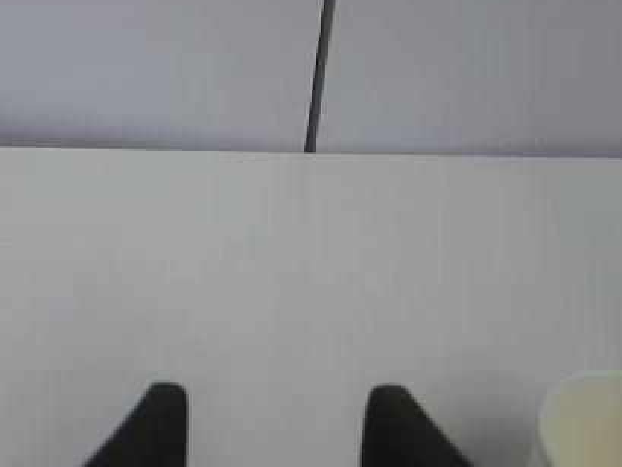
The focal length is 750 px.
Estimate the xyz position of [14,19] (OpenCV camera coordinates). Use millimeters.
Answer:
(-195, -141, 482)

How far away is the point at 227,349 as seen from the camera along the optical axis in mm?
405

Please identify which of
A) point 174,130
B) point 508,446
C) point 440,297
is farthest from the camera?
point 174,130

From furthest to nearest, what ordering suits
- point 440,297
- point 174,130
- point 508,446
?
point 174,130, point 440,297, point 508,446

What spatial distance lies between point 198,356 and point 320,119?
0.234m

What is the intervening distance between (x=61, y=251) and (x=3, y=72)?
146 mm

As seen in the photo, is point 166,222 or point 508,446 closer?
point 508,446

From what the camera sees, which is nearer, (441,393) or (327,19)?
(441,393)

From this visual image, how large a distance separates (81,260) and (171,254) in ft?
0.177

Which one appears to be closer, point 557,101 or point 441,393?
point 441,393

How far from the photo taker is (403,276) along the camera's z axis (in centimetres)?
46.8

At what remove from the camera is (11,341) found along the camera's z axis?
1.288ft

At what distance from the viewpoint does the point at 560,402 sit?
0.967ft

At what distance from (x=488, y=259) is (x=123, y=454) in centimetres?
41.9

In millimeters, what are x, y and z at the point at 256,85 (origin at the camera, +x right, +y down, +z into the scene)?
(-40, -107, 538)

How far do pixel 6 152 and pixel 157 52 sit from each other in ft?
0.431

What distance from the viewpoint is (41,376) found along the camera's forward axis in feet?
1.238

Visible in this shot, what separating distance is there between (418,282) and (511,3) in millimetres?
210

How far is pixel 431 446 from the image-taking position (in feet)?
0.318

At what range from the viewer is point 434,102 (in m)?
0.567

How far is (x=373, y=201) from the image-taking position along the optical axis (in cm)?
52.6

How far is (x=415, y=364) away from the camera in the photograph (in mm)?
412

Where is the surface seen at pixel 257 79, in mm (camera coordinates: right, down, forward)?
(-38, -110, 534)
